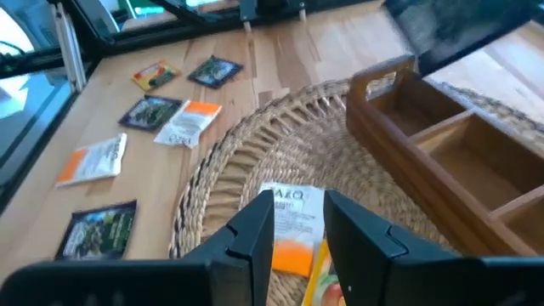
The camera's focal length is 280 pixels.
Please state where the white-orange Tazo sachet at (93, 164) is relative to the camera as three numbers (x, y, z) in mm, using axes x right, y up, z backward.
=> [-231, -14, -344]
